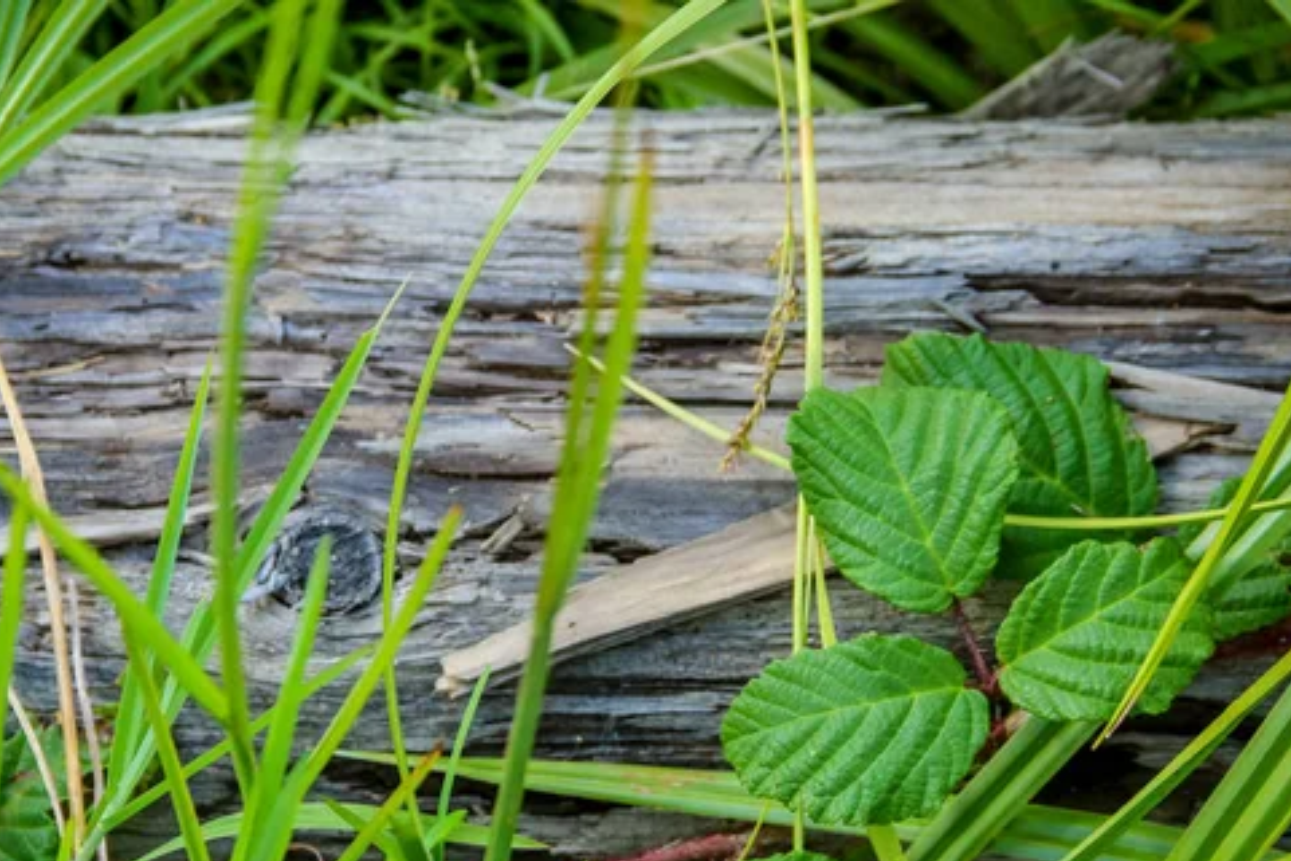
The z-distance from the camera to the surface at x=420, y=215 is 58.5 cm.
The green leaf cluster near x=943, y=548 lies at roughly 50.0 cm from the camera.
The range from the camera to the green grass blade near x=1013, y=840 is 50.4 cm.
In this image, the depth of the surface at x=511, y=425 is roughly 54.3 cm.
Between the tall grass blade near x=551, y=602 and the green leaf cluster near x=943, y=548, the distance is 17.9 cm.
